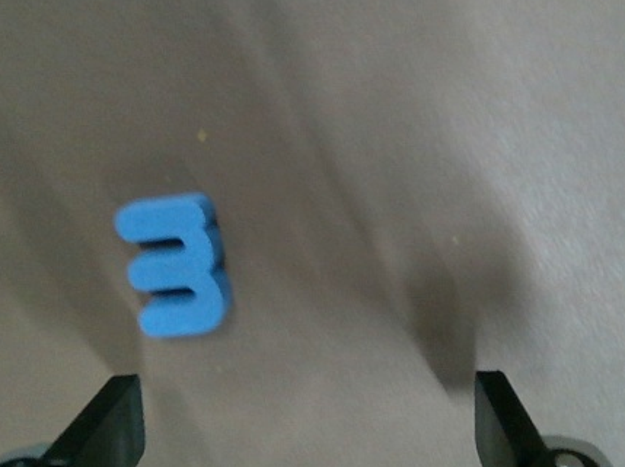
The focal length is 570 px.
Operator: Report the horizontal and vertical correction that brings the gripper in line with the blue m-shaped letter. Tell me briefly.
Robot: That's 3.4 centimeters left and 3.8 centimeters up.
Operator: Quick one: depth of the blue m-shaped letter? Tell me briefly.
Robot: It's roughly 14.6 centimeters from the lens.
